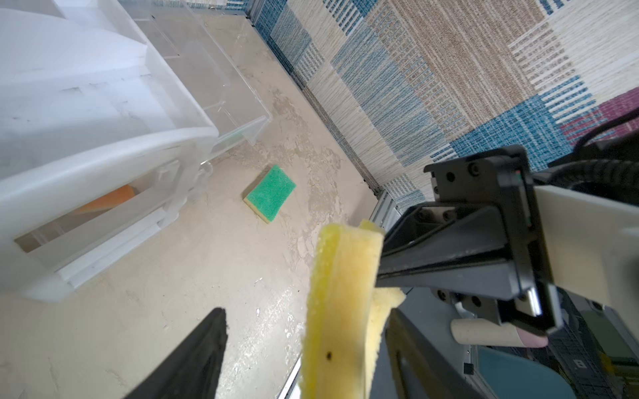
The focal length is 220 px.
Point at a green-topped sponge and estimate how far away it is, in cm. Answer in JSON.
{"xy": [269, 191], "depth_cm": 47.7}
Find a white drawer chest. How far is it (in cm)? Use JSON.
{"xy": [104, 155], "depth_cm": 12.0}
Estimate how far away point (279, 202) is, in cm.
48.1
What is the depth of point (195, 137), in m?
0.180
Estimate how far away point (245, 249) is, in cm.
41.7
